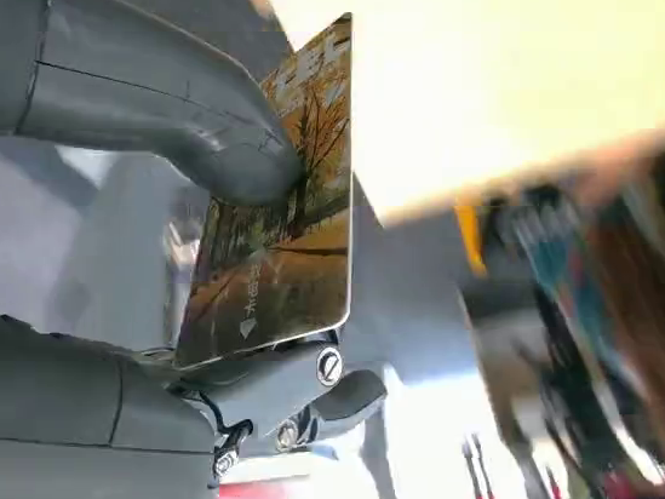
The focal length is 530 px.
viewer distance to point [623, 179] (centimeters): 72.0
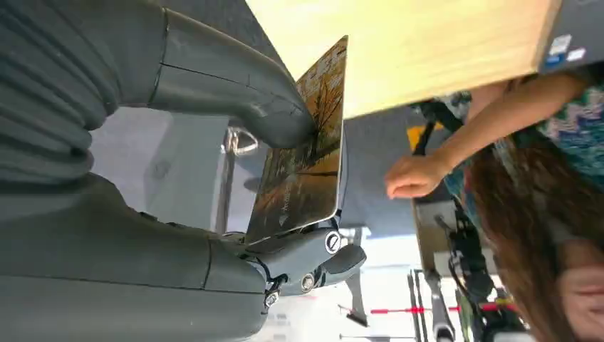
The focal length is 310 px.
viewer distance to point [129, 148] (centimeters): 194.5
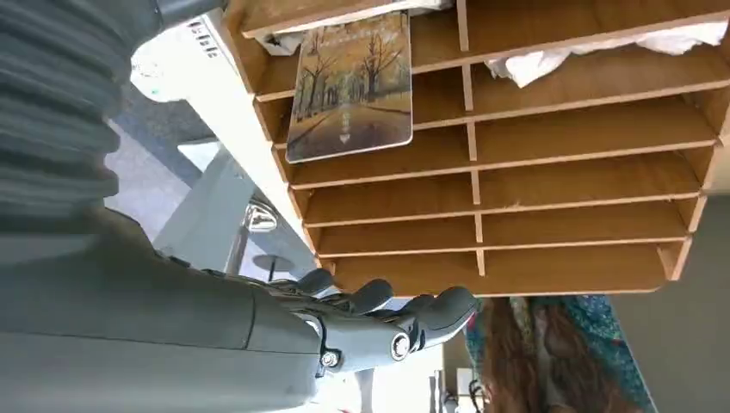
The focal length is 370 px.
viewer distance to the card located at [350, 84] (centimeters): 16.0
